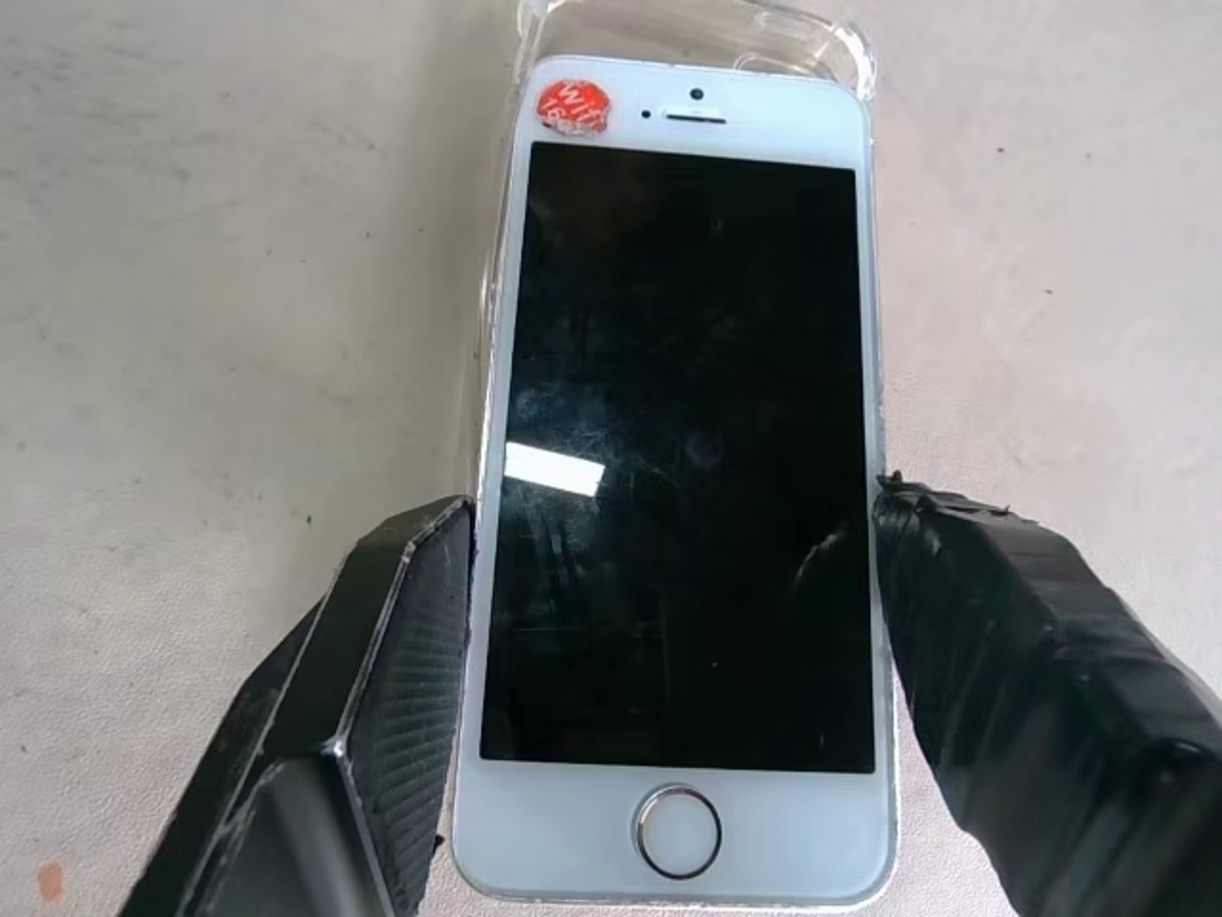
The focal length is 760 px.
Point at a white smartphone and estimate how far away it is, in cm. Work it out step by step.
Location: (676, 736)
Endpoints: (481, 476), (873, 486)
Size in the image = √((873 - 481)² + (486 - 476)²) = 392 px
Real size ≈ 5.3 cm
Depth = focal length × real size / size in the image = 760 × 5.3 / 392 = 10.3 cm
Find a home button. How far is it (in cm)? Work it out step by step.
Location: (676, 830)
Endpoints: (677, 786), (677, 879)
Size in the image = 879 - 786 = 93 px
Real size ≈ 1.1 cm
Depth = focal length × real size / size in the image = 760 × 1.1 / 93 = 9.0 cm
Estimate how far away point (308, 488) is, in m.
0.112
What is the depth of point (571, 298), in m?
0.108
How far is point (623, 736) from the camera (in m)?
0.096
